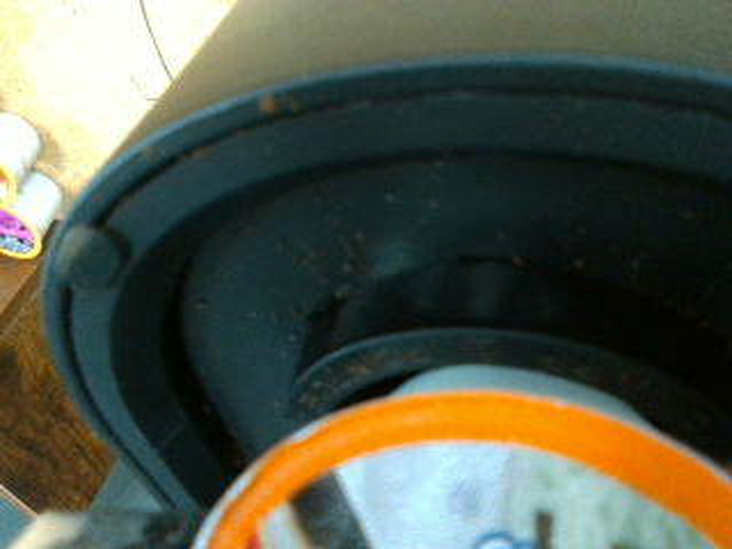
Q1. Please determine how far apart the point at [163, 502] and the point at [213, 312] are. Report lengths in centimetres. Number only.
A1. 4.4

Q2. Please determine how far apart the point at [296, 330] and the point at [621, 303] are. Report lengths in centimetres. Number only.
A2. 4.1

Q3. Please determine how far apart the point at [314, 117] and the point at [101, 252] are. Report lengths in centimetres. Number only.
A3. 2.9

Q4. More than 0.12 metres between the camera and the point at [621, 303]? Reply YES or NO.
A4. NO

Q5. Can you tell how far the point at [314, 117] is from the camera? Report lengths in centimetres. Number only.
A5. 5.8

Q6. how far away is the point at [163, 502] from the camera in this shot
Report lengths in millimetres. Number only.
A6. 118

